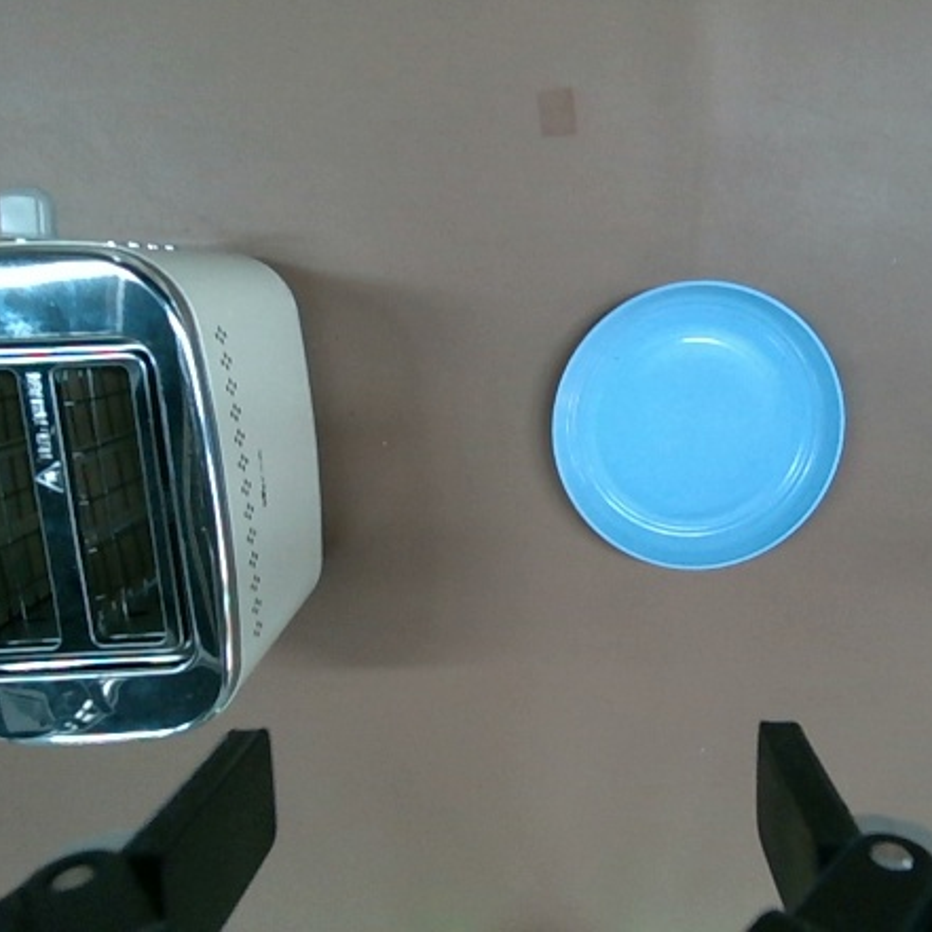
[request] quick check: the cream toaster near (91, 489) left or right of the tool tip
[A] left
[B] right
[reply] A
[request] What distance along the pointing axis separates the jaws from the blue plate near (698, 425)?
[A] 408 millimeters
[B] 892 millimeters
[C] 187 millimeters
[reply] A
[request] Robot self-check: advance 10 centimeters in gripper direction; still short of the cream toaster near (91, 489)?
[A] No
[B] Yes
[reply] B
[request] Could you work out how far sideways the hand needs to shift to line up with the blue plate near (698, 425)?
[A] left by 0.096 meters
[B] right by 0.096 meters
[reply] B
